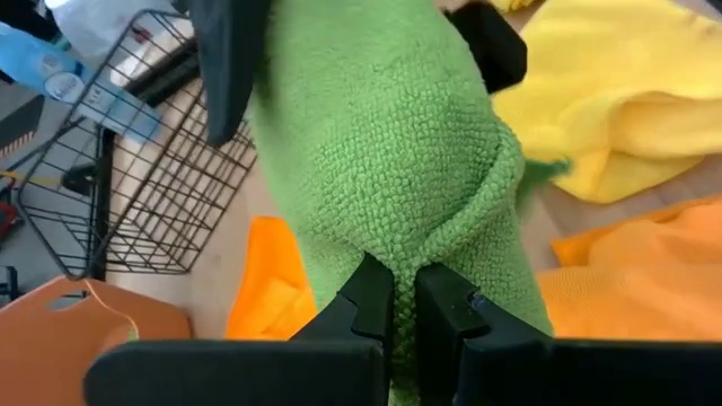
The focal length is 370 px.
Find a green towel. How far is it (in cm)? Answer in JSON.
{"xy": [392, 161], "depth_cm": 9.2}
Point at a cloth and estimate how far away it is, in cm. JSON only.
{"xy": [613, 106], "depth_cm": 24.2}
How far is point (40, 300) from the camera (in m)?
0.36
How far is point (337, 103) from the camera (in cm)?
10.1
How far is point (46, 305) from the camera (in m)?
0.37
